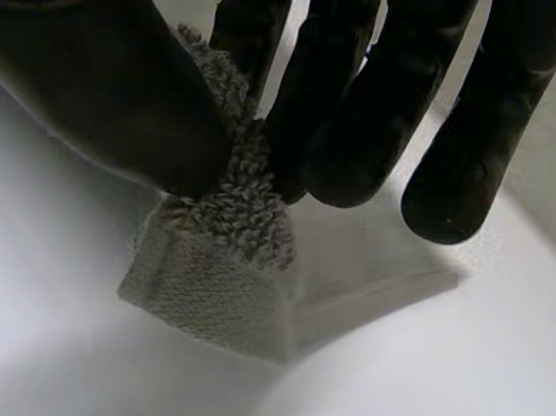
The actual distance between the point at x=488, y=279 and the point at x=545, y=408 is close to 12 cm.
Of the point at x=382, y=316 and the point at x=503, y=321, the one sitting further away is the point at x=503, y=321.
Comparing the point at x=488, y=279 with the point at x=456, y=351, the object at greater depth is the point at x=488, y=279.
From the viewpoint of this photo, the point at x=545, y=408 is 41 cm away.
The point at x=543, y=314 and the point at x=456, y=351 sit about 17 cm from each other.
